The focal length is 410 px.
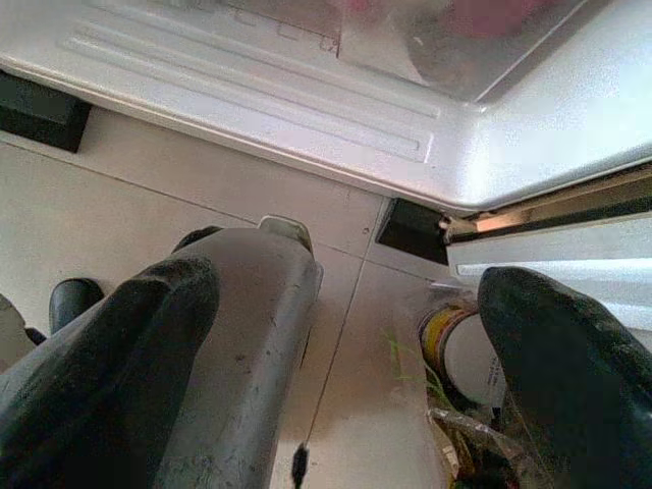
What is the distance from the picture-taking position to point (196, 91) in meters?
0.438

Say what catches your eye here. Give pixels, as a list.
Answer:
- white round container (474, 357)

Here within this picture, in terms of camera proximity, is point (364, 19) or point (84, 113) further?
point (84, 113)

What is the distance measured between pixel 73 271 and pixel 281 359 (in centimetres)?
54.8

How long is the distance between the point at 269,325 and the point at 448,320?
302 millimetres

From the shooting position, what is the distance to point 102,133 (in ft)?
1.810

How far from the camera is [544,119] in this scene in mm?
312

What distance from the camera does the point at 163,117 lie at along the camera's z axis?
1.659 ft

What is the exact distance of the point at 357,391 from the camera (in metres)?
0.592

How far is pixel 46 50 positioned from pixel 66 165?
164mm

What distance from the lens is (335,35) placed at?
42.6 centimetres

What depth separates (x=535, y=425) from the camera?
8.1 centimetres

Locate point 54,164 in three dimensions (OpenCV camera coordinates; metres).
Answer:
(-0.368, -0.105, 0.559)

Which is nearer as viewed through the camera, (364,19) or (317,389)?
(364,19)

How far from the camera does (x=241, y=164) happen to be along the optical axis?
0.549 meters

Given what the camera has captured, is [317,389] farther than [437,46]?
Yes

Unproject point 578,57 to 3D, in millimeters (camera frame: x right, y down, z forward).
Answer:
(174, -126, 280)

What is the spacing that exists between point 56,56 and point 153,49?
0.360ft
